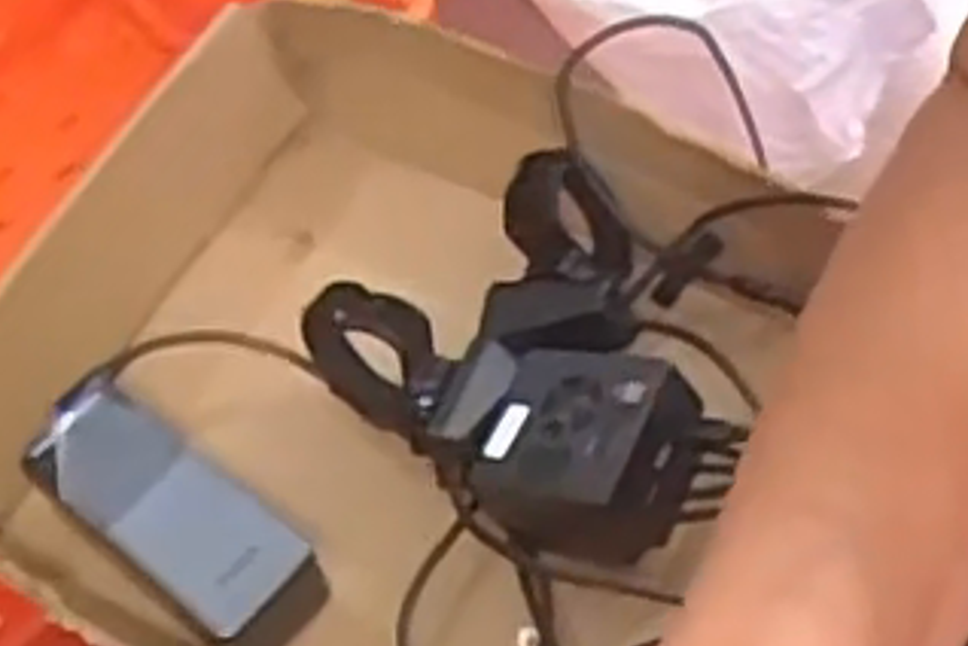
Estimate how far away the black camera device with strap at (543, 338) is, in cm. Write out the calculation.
Endpoints: (507, 187), (717, 512)
True span: about 17.1 cm
Span in the image = sqrt((717 - 507)^2 + (512 - 187)^2) = 387 px
Focal length: about 1710 px
Distance from the camera = focal length * true span / span in the image = 1710 * 17.1 / 387 = 75.6 cm
